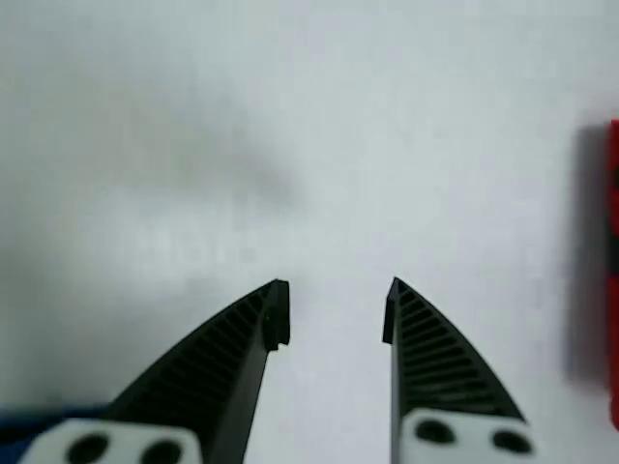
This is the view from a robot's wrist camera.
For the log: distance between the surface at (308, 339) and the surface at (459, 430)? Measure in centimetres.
roughly 11.0 cm
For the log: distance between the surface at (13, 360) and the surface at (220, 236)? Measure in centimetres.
roughly 10.9 cm
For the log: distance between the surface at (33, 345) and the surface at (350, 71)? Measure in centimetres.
roughly 16.8 cm
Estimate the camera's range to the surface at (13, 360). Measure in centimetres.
Approximately 18.6 cm.
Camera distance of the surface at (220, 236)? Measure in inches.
6.4 in.
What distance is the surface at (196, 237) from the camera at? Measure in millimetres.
Roughly 163 mm.
